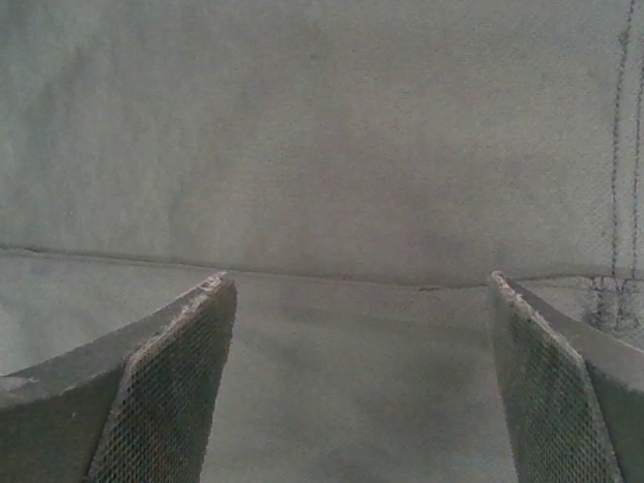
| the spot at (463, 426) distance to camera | 21 centimetres |
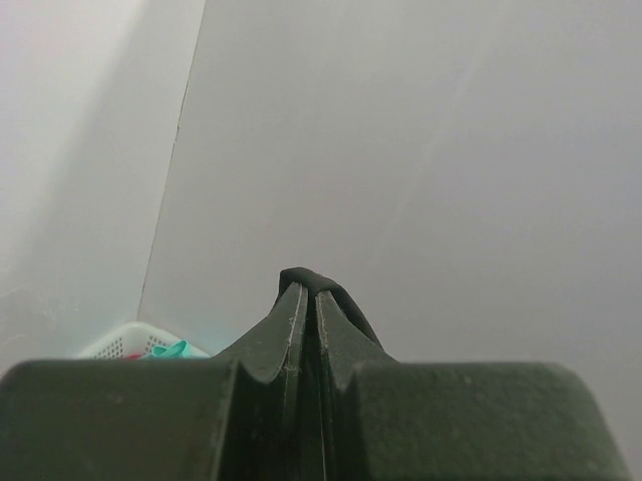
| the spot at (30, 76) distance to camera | 39 centimetres |
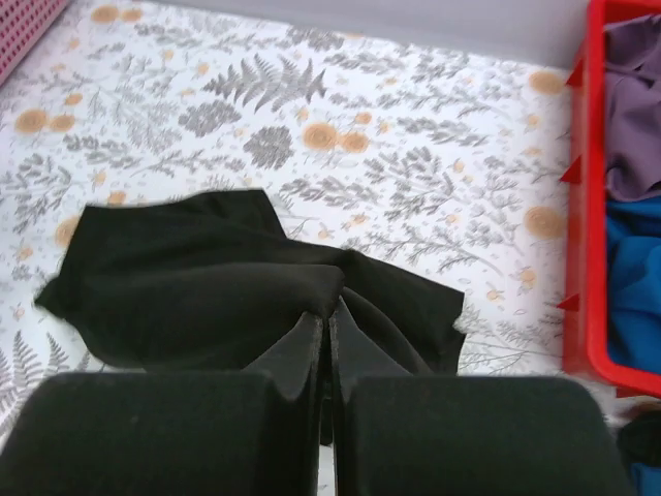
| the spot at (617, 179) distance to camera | 36 centimetres |
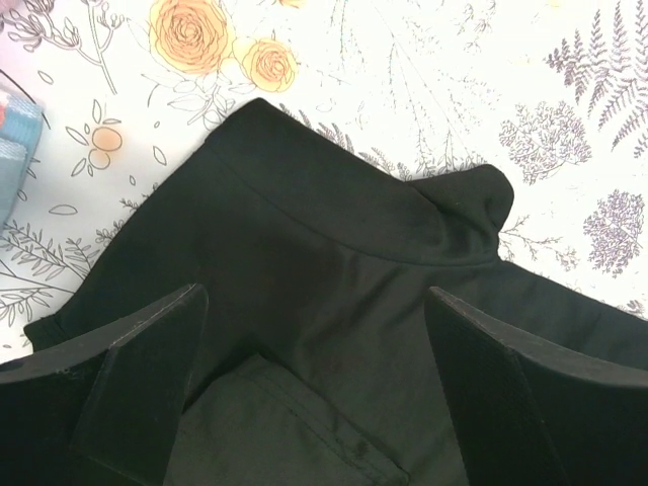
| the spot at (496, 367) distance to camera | 9 centimetres |
